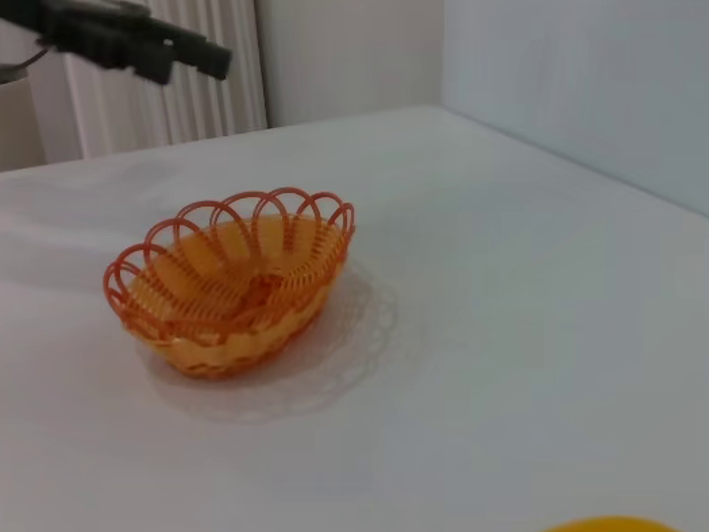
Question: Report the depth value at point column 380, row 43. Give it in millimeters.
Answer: 1019

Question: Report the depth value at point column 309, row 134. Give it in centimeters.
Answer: 80.2

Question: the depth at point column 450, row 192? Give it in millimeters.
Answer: 636

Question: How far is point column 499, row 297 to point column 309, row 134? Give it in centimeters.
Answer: 38.4

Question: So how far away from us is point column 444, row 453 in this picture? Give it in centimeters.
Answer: 34.5

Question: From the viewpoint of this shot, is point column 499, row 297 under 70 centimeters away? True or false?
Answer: true

